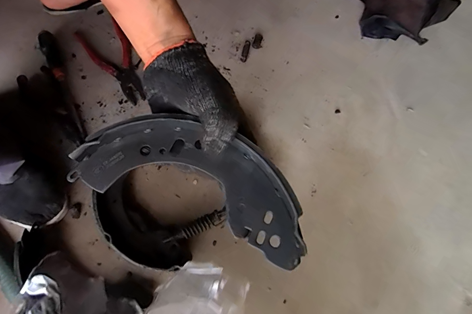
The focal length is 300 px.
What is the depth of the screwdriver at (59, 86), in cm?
55.8
